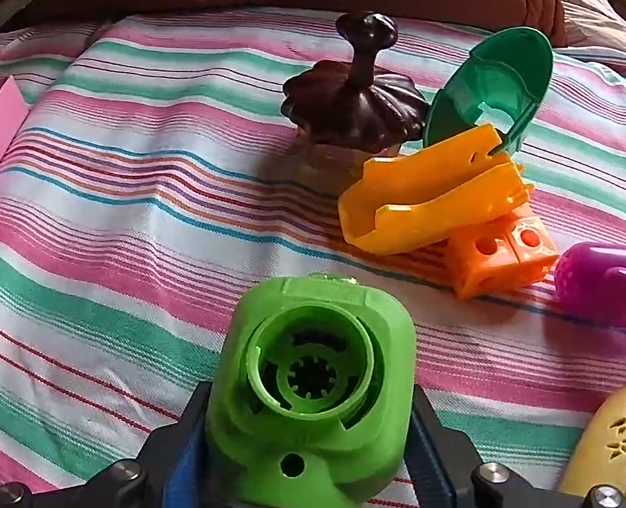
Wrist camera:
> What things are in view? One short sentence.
A gripper holding a green plastic part, a dark brown knobbed piece, a dark green piece, a yellow-orange piece, orange cubes, a purple piece and a tan piece with holes are on or above a striped cloth, with a bit of pink at the left edge.
> how far is the cream perforated case at (625, 453) from the surface at (400, 253) in real life
A rough figure will do. Reply in plain English.
The real-world distance between the surface at (400, 253) and the cream perforated case at (625, 453) is approximately 11 cm.
> Give me the range from the camera to the cream perforated case at (625, 453). A rough figure will do. Reply in plain English.
The cream perforated case at (625, 453) sits 8 cm from the camera.
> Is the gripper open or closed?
Closed around an object
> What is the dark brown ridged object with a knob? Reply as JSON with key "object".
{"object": "toy lid"}
